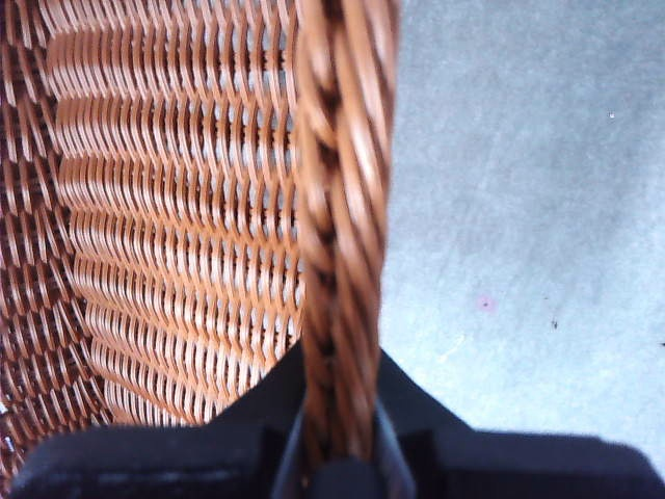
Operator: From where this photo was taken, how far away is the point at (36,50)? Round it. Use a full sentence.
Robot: The point at (36,50) is at a depth of 21 centimeters.
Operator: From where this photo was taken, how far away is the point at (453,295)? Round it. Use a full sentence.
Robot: The point at (453,295) is at a depth of 28 centimeters.
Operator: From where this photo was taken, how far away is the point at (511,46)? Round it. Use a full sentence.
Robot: The point at (511,46) is at a depth of 25 centimeters.
